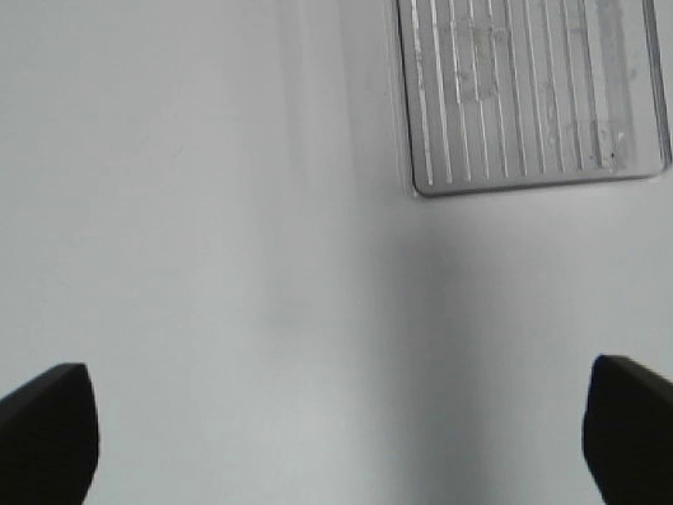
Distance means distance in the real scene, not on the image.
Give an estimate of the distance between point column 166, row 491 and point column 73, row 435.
10.7 inches
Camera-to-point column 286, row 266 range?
14.4 inches
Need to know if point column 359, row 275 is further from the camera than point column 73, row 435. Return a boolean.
true
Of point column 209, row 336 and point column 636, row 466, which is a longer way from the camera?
point column 209, row 336
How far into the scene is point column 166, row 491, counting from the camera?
14.1 inches
